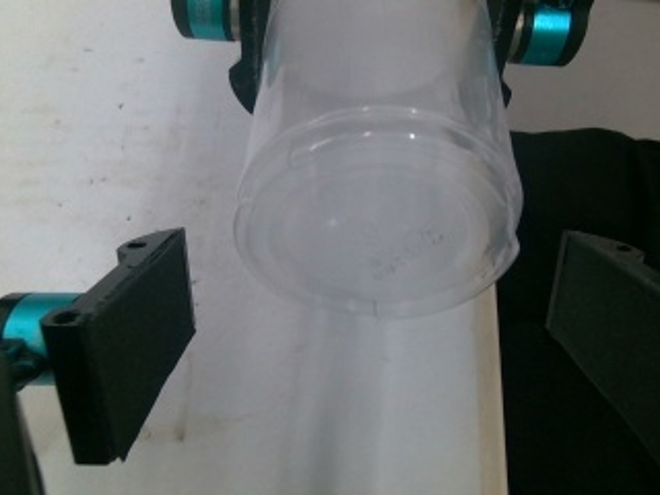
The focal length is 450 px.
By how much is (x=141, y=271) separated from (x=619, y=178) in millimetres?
398

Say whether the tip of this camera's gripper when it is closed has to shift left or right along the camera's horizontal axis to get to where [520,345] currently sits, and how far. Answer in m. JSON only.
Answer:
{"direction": "right", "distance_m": 0.145}

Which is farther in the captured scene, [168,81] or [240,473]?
[168,81]

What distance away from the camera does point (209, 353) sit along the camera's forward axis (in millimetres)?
218

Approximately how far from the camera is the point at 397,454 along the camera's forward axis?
20.9 cm

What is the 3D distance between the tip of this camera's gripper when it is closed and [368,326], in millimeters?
116

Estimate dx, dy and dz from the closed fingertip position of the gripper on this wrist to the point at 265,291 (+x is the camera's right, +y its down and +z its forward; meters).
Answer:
(-0.043, 0.015, 0.114)

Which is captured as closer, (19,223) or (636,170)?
(19,223)

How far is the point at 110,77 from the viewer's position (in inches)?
10.19

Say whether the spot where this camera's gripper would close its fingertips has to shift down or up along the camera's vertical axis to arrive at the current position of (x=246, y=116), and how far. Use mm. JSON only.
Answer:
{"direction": "up", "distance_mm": 82}

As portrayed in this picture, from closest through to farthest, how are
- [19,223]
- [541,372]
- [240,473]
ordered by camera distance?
[240,473], [19,223], [541,372]

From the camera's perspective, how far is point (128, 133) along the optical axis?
0.818ft

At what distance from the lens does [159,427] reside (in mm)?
208

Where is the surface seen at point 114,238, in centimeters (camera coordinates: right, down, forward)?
(-11.2, -0.5, 23.2)

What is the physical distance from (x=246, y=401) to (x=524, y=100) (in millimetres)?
982

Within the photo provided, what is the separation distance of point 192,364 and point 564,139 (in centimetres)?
33.9

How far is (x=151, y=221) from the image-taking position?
235mm

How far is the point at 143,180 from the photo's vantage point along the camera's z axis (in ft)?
0.793

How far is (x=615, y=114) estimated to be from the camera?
984mm

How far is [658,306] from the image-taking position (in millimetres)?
73

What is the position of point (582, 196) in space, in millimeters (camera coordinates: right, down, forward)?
(201, -40, 355)

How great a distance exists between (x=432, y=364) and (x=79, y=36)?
0.276 meters

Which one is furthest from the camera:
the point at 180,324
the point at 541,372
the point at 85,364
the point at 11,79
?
the point at 541,372

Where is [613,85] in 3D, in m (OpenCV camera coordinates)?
(0.643, -0.367, 1.006)

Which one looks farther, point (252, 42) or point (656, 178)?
point (656, 178)

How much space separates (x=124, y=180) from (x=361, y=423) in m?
0.176

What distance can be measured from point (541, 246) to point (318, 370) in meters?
0.223
